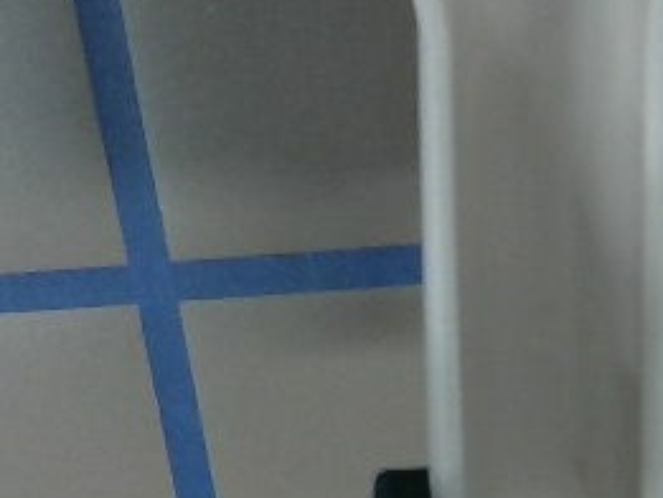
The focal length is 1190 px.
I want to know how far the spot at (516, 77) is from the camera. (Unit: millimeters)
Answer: 159 mm.
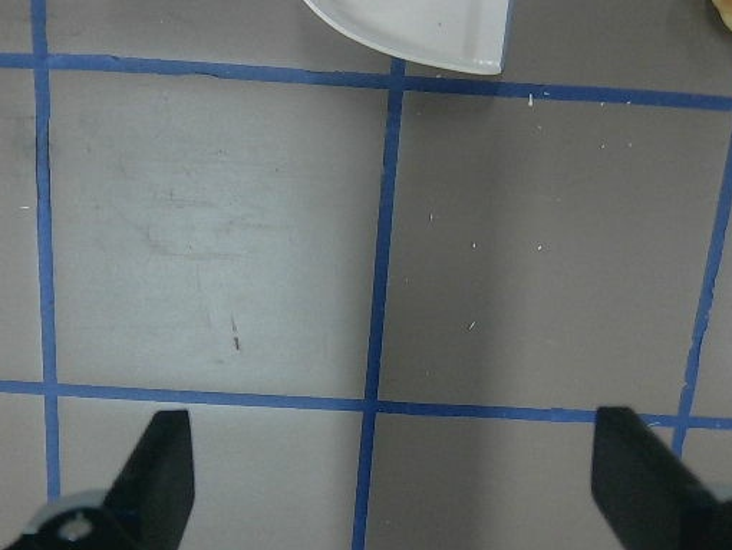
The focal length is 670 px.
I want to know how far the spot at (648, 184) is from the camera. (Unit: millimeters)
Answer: 475 mm.
